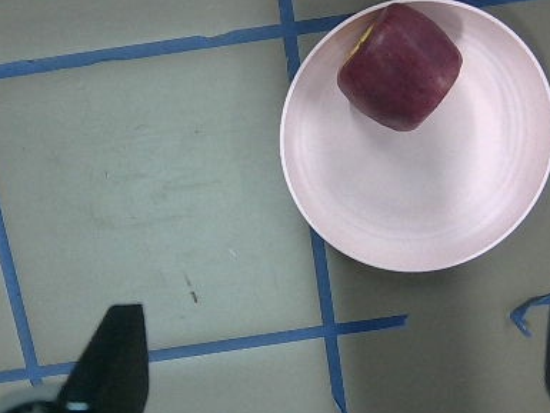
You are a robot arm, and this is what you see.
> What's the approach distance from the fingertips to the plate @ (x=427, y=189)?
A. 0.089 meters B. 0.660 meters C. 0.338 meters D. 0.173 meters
C
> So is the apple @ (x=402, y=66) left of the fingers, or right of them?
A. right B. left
A
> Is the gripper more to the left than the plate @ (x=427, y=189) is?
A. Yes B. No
A
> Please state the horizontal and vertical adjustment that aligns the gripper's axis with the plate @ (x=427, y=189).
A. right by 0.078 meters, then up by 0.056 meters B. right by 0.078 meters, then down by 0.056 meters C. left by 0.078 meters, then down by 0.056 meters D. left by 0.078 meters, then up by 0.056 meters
B
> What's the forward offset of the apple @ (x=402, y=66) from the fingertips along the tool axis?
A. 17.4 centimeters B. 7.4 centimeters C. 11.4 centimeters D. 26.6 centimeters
D
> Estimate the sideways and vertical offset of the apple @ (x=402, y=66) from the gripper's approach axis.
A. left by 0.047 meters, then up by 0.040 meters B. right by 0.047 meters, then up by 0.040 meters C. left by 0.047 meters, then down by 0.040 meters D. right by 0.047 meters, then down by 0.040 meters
B
